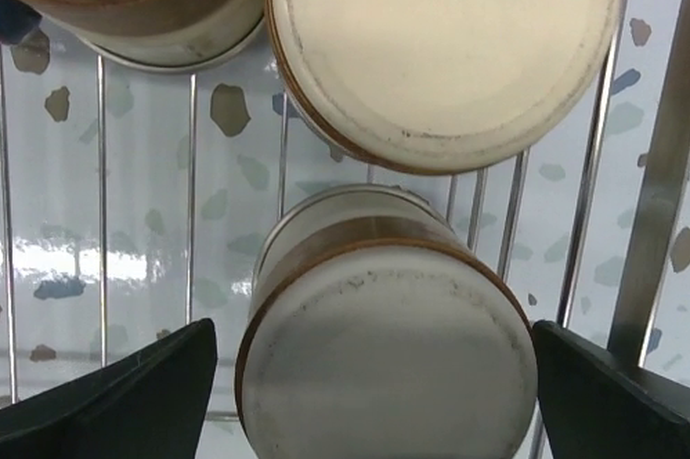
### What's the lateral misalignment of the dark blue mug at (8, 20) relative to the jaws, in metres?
Left: 0.096 metres.

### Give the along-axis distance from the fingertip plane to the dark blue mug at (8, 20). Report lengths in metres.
Around 0.060 metres.

